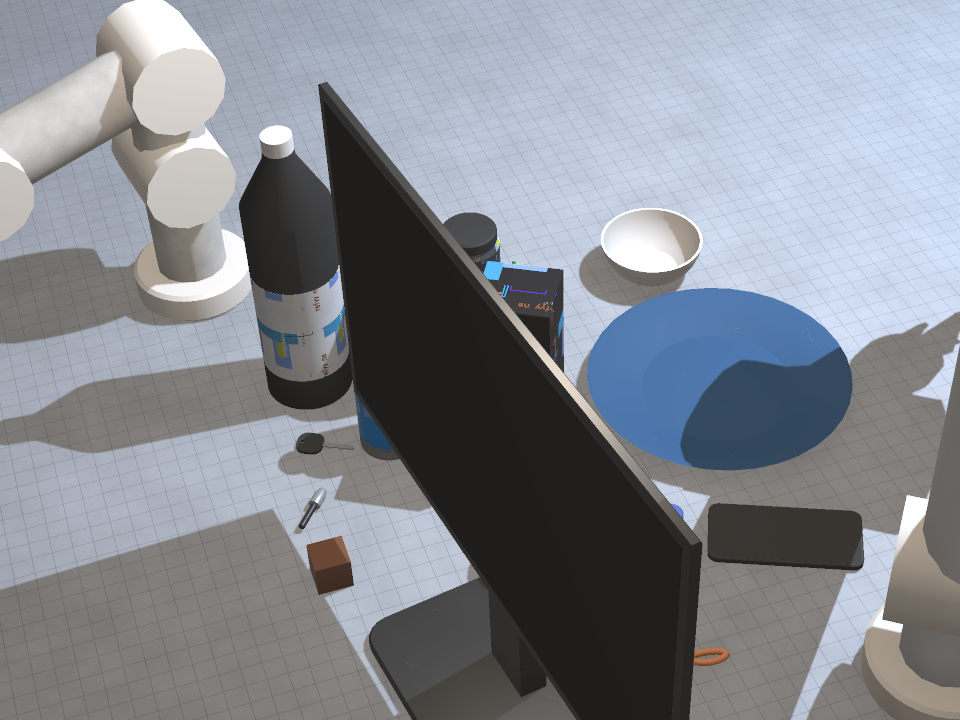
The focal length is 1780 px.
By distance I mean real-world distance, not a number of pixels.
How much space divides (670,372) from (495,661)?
1.341 ft

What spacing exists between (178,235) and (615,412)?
49.6 centimetres

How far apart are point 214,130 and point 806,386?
81.1 cm

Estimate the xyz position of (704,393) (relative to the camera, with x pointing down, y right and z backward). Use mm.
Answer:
(34, 227, -1806)

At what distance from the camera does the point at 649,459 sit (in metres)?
1.747

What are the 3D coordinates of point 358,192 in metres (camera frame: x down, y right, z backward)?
(-0.133, -0.097, -1.420)

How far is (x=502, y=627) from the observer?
4.961 feet

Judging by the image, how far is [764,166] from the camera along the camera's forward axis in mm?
2082

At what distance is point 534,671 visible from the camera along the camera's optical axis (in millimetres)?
1520

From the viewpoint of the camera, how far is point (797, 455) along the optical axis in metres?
1.714

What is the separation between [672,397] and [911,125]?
557 millimetres

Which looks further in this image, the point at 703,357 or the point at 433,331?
the point at 703,357

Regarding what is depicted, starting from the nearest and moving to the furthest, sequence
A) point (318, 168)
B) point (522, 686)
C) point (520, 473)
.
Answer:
point (520, 473), point (522, 686), point (318, 168)

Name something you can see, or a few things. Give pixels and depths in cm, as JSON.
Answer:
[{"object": "block", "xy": [330, 565], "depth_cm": 161.9}, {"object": "bottle", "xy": [295, 277], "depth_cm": 169.4}]

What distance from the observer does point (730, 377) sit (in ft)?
5.975

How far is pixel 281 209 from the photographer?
1.650 m

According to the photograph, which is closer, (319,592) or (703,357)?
(319,592)

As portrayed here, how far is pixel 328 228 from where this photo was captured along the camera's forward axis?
66.41 inches
